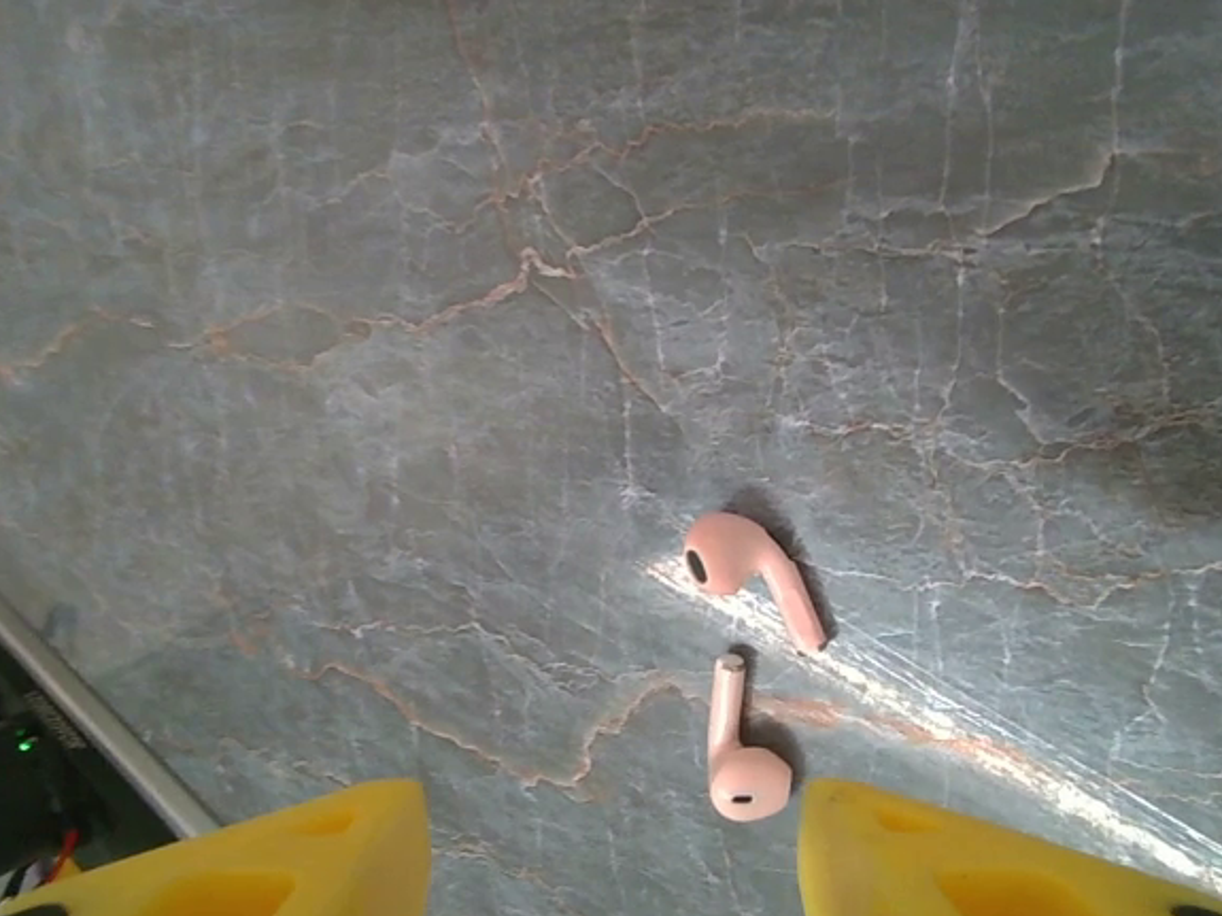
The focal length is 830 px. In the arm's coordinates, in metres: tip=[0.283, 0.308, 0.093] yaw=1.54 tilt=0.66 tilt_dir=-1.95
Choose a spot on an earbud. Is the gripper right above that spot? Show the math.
Earbud: at (732, 547)
Spot straight below the gripper: (853, 615)
Error right in the image: about -0.019 m
Error up in the image: about 0.012 m
Image right, in the arm's axes = (cos(yaw), sin(yaw)) = (cos(1.54), sin(1.54)) = (0.031, 1.000)
Image up, in the arm's axes = (-sin(yaw), cos(yaw)) = (-1.000, 0.031)
Move = error right * image right + error up * image up = -0.019 * (0.031, 1.000) + 0.012 * (-1.000, 0.031) = (-0.013, -0.019) m
Goal = tip + move = (0.283, 0.308) + (-0.013, -0.019) = (0.270, 0.289) m
Distance to move = sqrt((-0.013)^2 + (-0.019)^2) = 0.023 m
Lined up (within 0.02 m)? 0.023 >= 0.02, so no
